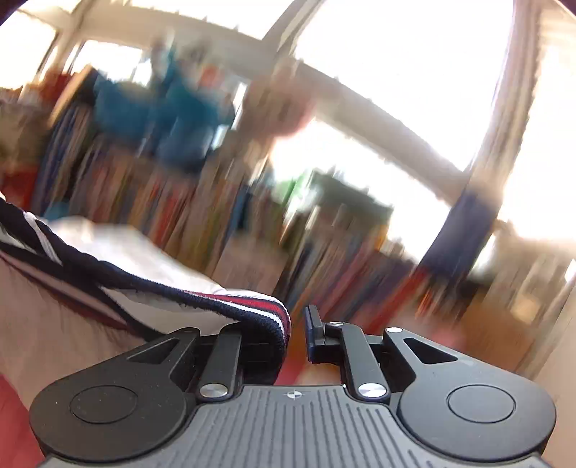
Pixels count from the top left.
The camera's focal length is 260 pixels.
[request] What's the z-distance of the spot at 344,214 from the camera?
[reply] 55.9 cm.
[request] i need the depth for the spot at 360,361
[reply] 7.0 cm.
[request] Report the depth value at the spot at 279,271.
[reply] 50.8 cm.
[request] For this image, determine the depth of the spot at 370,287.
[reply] 57.9 cm.
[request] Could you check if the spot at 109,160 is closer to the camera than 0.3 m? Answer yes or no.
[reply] No.
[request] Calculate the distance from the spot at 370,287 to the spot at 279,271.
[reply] 21.3 cm.
